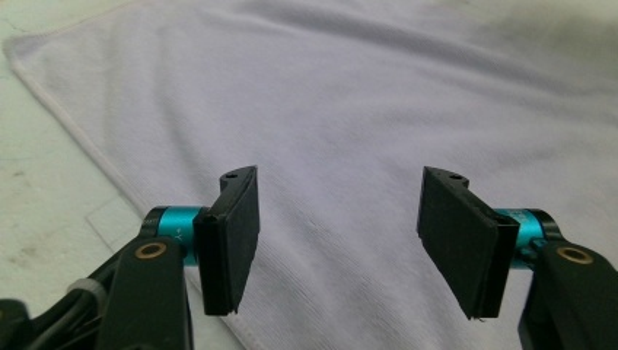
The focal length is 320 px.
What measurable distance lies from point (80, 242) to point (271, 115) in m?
0.131

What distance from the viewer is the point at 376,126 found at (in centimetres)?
21.8

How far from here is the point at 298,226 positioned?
0.169m

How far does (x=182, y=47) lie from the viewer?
0.258m

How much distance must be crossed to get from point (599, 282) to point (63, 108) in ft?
0.897

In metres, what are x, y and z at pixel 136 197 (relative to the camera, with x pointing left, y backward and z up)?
(0.096, -0.174, -0.012)

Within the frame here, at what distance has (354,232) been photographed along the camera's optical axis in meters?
0.170

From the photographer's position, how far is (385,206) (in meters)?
0.180

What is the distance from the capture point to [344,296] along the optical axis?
0.150 m

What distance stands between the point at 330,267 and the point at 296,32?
21.3 centimetres

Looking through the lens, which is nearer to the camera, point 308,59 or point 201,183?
point 201,183

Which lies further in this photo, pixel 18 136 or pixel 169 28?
pixel 169 28

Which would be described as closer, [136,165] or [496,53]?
[136,165]

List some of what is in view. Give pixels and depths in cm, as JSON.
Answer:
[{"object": "towel", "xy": [350, 110], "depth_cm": 22.5}]

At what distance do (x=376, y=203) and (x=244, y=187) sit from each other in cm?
10.7

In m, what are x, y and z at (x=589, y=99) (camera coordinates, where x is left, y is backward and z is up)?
(-0.223, -0.249, 0.060)

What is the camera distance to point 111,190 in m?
0.176

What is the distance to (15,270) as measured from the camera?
0.147 meters
